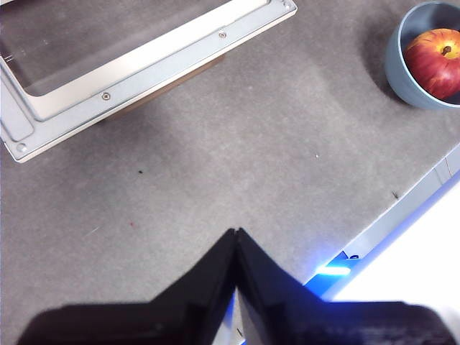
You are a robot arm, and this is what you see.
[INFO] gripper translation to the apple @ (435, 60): 212 millimeters right / 61 millimeters up / 263 millimeters forward
